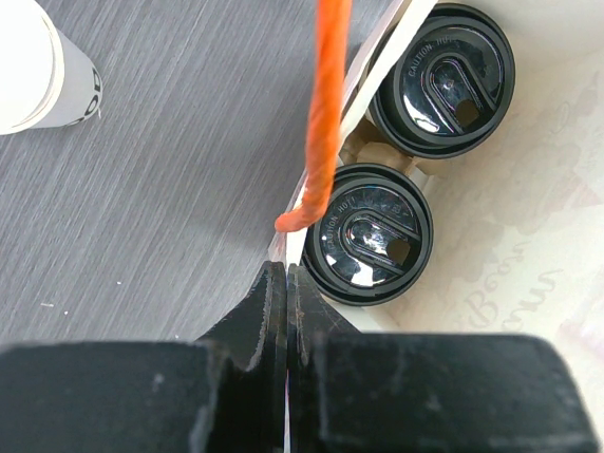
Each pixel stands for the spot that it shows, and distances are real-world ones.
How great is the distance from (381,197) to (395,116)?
0.189 ft

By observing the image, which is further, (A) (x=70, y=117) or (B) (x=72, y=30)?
(B) (x=72, y=30)

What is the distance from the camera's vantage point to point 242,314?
0.095m

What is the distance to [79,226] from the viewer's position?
0.362m

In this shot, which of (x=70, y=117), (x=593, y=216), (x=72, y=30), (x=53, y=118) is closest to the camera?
(x=593, y=216)

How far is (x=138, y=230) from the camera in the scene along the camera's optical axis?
1.212 feet

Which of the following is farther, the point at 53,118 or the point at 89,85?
the point at 89,85

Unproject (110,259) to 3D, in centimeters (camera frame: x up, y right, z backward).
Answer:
(-3.0, -17.3, -37.0)

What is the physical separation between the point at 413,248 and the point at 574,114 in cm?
13.8

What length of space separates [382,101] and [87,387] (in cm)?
28.8

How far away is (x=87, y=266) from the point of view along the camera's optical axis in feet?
1.210

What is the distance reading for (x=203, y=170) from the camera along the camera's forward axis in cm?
36.8

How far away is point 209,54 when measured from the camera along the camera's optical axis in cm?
35.2

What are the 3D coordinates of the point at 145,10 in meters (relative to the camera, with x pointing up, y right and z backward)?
(0.182, -0.132, -0.340)

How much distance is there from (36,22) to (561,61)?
341 mm

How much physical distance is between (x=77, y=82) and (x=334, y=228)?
20.2 cm

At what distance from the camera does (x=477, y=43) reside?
0.276 meters

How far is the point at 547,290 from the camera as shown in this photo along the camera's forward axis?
250mm

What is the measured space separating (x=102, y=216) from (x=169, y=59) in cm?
14.9

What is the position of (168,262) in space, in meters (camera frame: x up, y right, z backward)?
(-0.033, -0.122, -0.378)

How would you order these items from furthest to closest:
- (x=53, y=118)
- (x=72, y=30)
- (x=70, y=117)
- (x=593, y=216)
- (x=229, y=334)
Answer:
(x=72, y=30) > (x=70, y=117) > (x=53, y=118) > (x=593, y=216) > (x=229, y=334)

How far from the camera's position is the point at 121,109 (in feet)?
1.150

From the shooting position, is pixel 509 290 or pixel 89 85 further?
pixel 89 85
